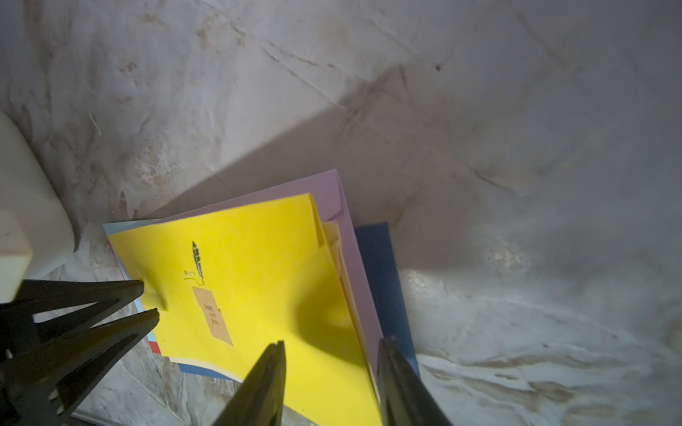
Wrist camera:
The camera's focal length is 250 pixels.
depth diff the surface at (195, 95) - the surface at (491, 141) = 38 mm
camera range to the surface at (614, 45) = 79 mm
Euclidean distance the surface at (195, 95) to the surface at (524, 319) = 191 mm
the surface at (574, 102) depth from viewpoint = 85 mm
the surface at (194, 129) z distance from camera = 141 mm
